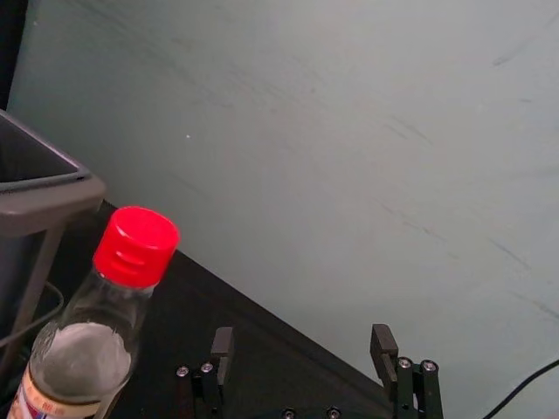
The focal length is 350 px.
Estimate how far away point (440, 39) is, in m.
0.563
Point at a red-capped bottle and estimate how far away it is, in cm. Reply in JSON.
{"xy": [84, 353], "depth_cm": 15.0}
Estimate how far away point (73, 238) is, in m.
0.367
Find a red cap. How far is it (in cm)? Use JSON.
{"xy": [138, 243], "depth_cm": 13.1}
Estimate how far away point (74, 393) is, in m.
0.151
